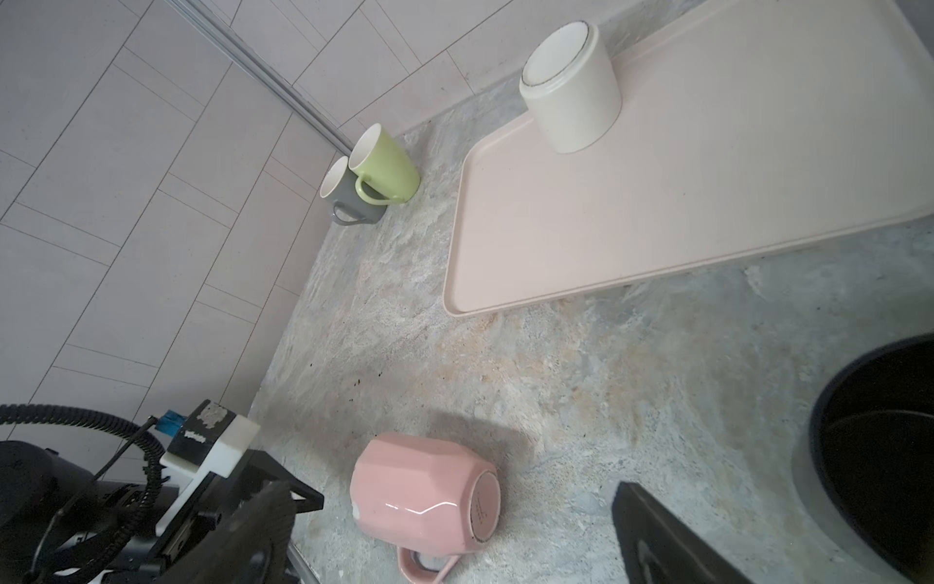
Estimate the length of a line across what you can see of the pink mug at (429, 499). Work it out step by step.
True size ≈ 12.7 cm
Endpoints: (373, 439), (477, 551)
Apparent size = √((477 − 373)² + (551 − 439)²) = 153 px
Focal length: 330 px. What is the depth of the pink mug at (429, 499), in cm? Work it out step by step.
Depth = focal length × true size / apparent size = 330 × 12.7 / 153 = 27.4 cm
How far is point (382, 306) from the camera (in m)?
0.529
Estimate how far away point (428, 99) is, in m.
0.641
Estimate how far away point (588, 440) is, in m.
0.259
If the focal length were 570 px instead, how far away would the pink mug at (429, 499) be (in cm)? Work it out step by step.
Depth = focal length × true size / apparent size = 570 × 12.7 / 153 = 47.3 cm
